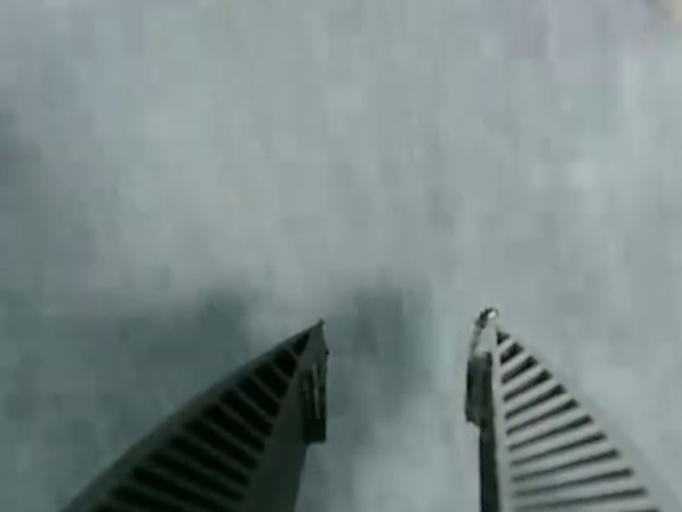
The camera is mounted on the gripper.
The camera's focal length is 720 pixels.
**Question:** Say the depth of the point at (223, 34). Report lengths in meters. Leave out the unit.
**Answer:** 0.18

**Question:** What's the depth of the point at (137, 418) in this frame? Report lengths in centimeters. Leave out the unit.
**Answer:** 15

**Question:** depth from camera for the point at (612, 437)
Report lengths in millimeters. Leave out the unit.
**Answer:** 94

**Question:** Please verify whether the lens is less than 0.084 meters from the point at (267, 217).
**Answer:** no

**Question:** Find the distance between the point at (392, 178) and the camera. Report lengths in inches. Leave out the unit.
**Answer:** 6

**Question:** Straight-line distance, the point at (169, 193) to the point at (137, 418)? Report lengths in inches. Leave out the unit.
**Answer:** 2

